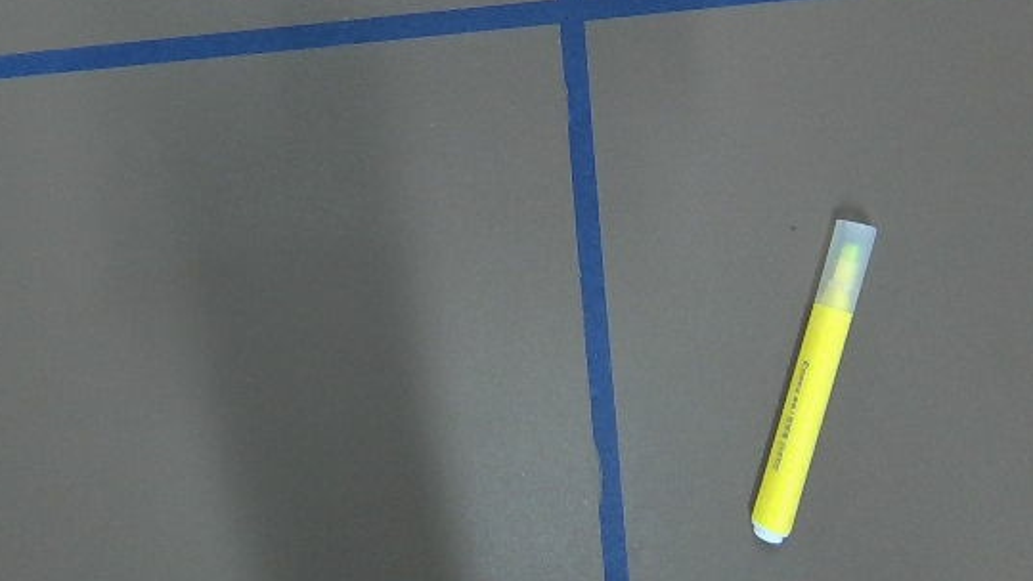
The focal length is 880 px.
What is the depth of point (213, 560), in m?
0.384
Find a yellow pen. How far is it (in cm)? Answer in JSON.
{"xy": [852, 243], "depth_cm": 35.2}
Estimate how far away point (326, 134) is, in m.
0.373
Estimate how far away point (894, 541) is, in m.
0.364
